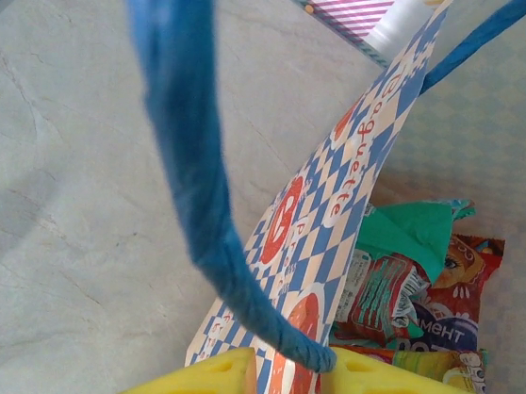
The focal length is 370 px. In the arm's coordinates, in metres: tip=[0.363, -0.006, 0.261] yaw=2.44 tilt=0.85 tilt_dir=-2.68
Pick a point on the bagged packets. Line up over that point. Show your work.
Bagged packets: at (415, 283)
Where the gripper would land: (286, 367)
Error right in the image ≈ 0.118 m
Error up in the image ≈ 0.039 m
Image right, in the arm's axes = (cos(yaw), sin(yaw)) = (cos(2.44), sin(2.44)) = (-0.764, 0.645)
Image up, in the arm's axes = (-sin(yaw), cos(yaw)) = (-0.645, -0.764)
Move = error right × image right + error up × image up = 0.118 × (-0.764, 0.645) + 0.039 × (-0.645, -0.764) = (-0.115, 0.046) m
New position = tip + move = (0.363, -0.006) + (-0.115, 0.046) = (0.248, 0.040) m
Length of the move = √((-0.115)² + 0.046²) = 0.124 m
Lined up to begin with (within 0.02 m)? 0.124 ≥ 0.02, so no
